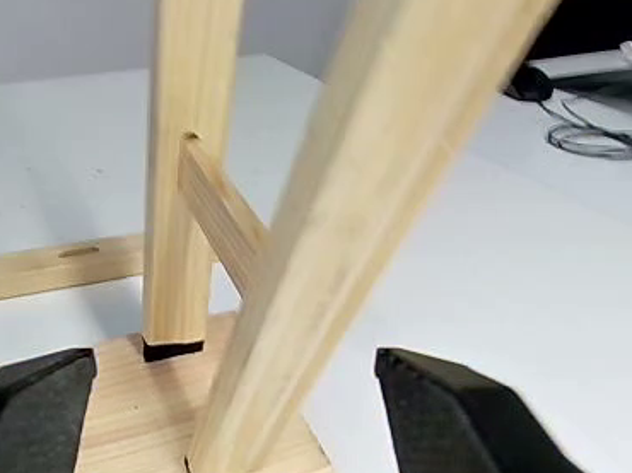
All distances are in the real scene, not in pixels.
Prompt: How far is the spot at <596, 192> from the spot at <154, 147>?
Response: approx 48.6 centimeters

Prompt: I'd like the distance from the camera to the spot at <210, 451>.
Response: About 20.5 centimeters from the camera.

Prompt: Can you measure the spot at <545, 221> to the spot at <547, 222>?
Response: I'd say 0.3 centimeters.

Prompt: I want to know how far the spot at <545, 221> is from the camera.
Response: Its depth is about 52.1 centimeters.

